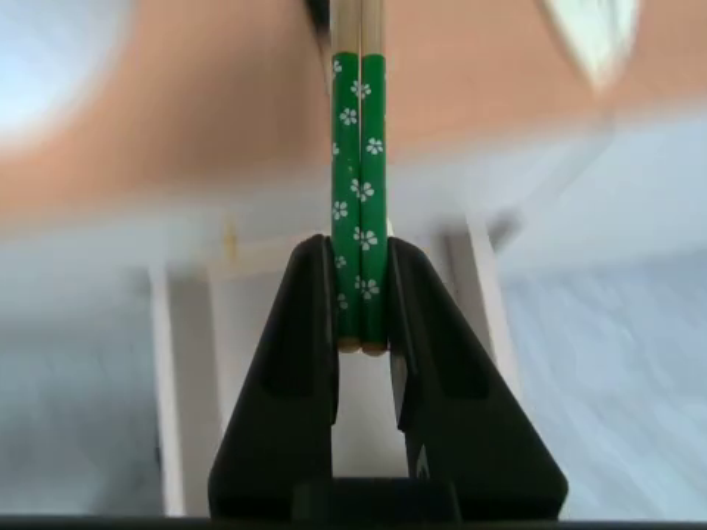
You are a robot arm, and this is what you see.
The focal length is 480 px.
Question: Find the distance between pixel (117, 371) and the camera.
Answer: Approximately 94.3 cm.

Question: Along the viewing direction, how far away is pixel (220, 383)?
Answer: Approximately 61.2 cm.

Question: What distance is there between pixel (0, 203) and pixel (220, 383)?
Answer: Approximately 42.3 cm.

Question: which is deeper pixel (103, 432) or pixel (74, 34)
Answer: Pixel (103, 432).

Question: Give me the range from the camera to pixel (111, 172).
Answer: Approximately 22.9 cm.

Question: Which has the larger distance to the camera, pixel (697, 405) or pixel (0, 203)?
Answer: Pixel (697, 405).

Question: How far is it from pixel (117, 371) over to pixel (697, 405)?
Answer: Approximately 106.2 cm.

